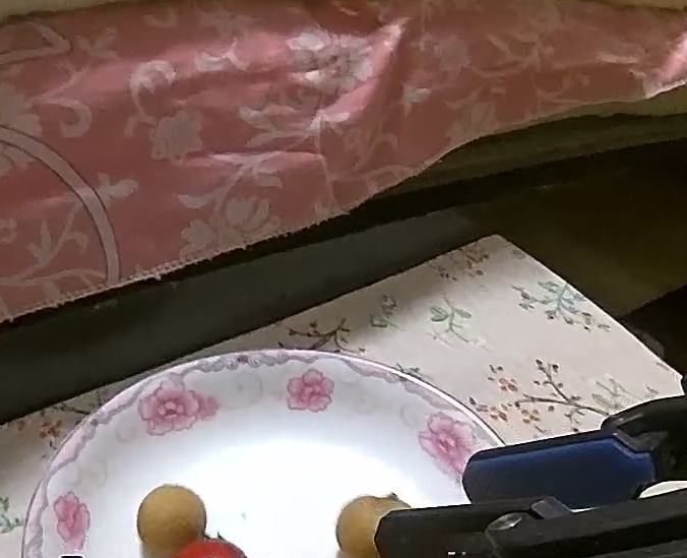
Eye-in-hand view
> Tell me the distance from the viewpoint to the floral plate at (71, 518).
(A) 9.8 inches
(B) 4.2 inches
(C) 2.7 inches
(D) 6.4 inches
(A) 9.8 inches
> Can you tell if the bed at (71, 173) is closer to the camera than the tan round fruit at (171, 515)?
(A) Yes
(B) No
(B) No
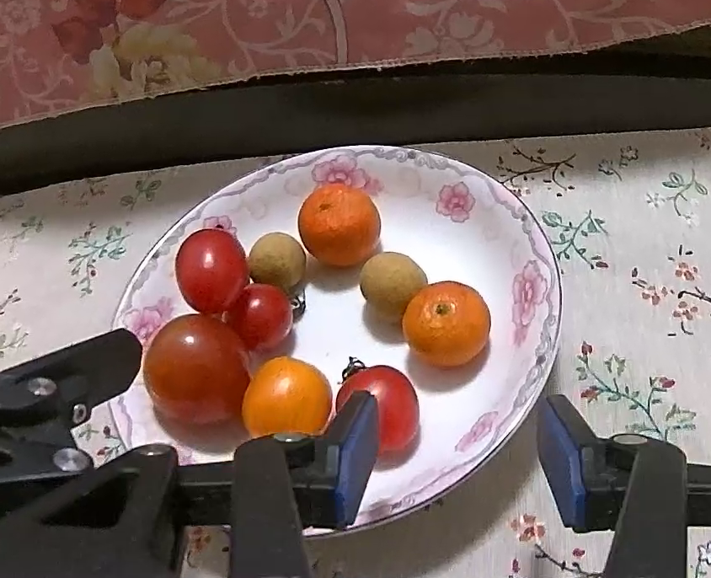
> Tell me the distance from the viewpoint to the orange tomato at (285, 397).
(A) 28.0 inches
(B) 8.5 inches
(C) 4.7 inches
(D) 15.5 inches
(B) 8.5 inches
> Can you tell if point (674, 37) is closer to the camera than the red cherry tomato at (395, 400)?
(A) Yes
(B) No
(B) No
